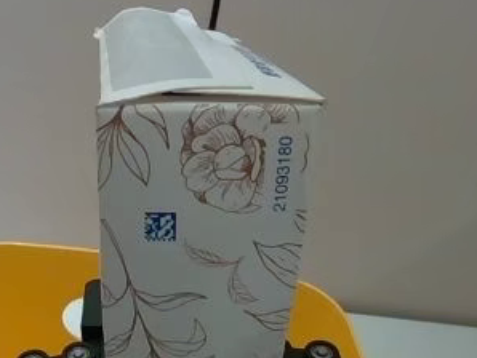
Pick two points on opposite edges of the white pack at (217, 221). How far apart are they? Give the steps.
Actual span ~ 3.4 cm
Edge pixels: (100, 221), (306, 221)
Span in the image = 306 - 100 = 206 px
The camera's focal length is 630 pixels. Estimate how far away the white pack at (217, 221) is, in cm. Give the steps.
Depth = focal length * actual span / span in the image = 630 * 3.4 / 206 = 10.4 cm
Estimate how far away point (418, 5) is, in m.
0.37
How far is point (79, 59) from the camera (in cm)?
39.6
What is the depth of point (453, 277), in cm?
49.2
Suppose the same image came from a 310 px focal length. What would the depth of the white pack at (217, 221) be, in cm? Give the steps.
Depth = focal length * actual span / span in the image = 310 * 3.4 / 206 = 5.1 cm
